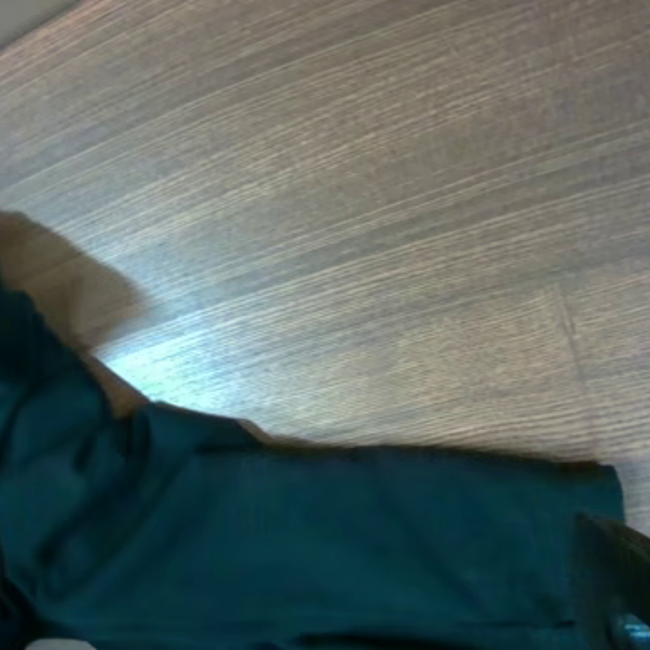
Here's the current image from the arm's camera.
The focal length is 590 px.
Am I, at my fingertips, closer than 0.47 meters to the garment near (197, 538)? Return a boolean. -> true
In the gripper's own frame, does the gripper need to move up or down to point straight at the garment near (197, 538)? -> down
